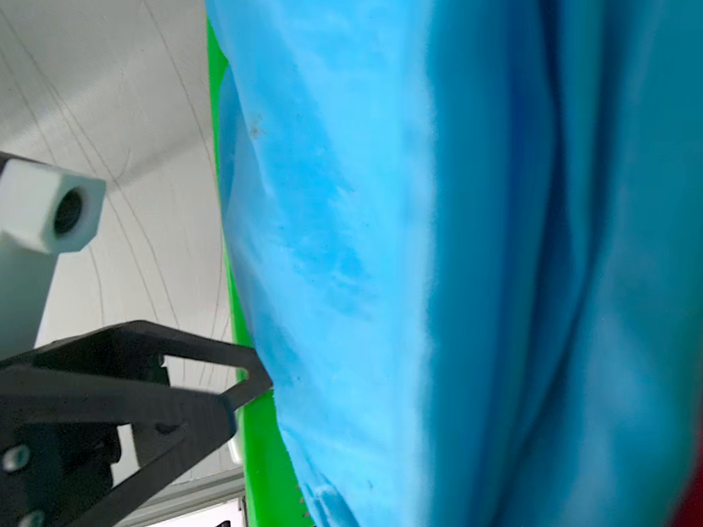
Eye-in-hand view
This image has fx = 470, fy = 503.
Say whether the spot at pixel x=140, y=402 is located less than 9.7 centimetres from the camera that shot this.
No
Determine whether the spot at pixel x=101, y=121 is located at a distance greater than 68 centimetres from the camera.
No
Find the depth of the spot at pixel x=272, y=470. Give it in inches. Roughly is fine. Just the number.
9
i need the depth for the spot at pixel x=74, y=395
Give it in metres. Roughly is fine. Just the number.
0.18
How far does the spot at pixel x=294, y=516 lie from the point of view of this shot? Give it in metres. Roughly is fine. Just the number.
0.23
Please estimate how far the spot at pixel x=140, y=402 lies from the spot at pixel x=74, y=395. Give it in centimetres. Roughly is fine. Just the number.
2
